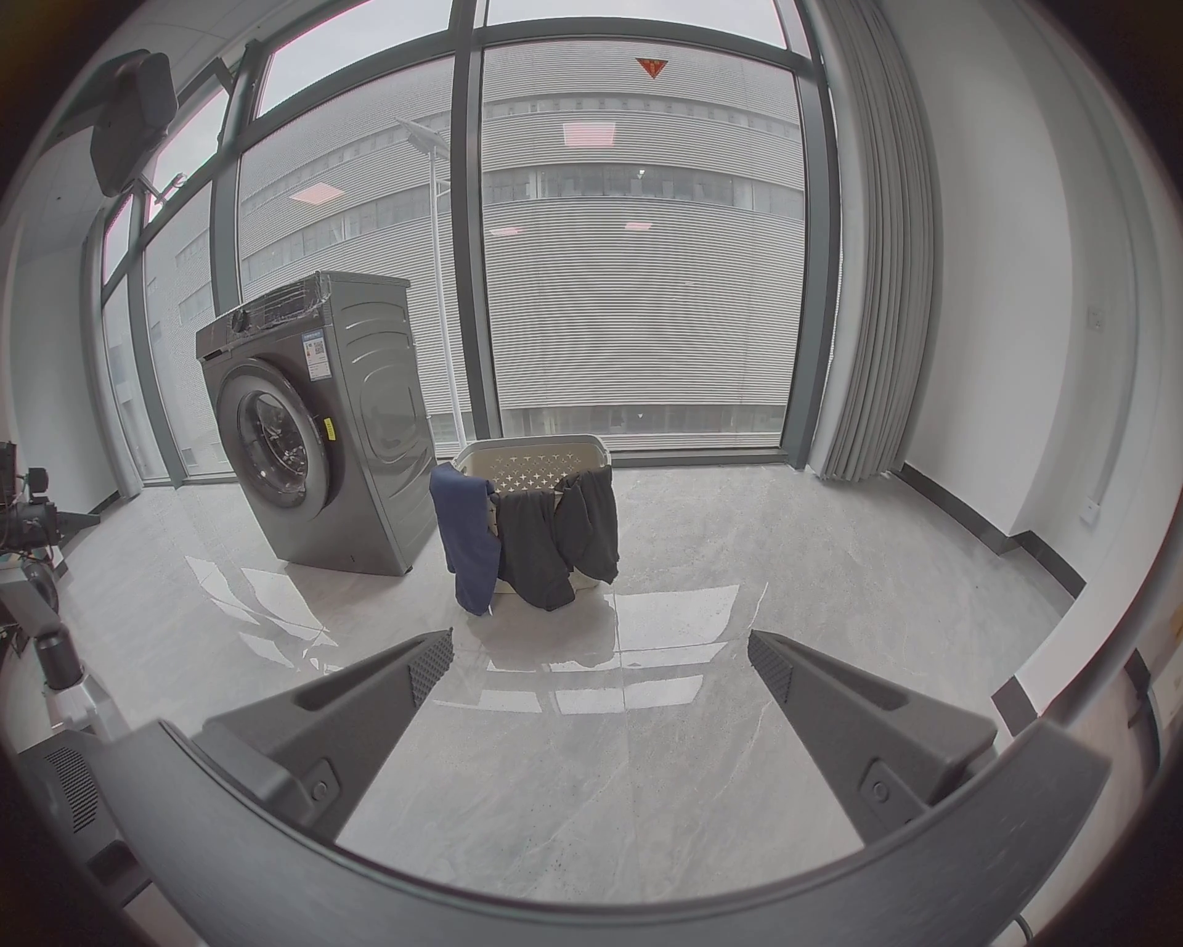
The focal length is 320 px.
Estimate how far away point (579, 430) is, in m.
1.48
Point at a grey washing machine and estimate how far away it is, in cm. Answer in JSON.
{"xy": [310, 370], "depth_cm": 55.6}
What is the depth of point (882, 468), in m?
1.28
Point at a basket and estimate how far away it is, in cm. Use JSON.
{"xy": [511, 462], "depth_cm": 88.6}
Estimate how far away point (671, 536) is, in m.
1.01
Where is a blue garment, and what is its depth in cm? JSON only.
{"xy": [462, 498], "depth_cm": 62.1}
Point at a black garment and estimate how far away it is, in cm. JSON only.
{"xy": [585, 518], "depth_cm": 63.6}
